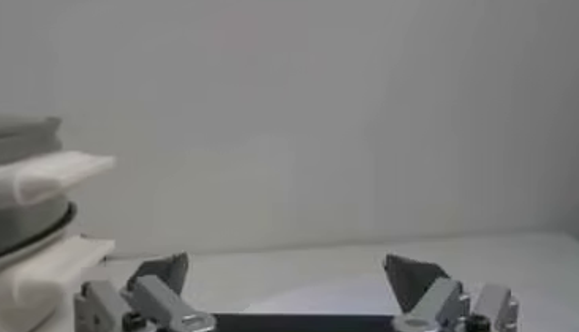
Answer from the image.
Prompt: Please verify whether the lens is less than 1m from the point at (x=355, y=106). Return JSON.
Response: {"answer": true}

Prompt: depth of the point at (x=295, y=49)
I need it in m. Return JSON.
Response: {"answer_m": 0.688}

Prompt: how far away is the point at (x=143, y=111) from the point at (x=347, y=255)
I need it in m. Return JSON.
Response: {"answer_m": 0.338}

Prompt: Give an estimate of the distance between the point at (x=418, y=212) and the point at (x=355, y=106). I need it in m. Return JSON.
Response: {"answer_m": 0.171}

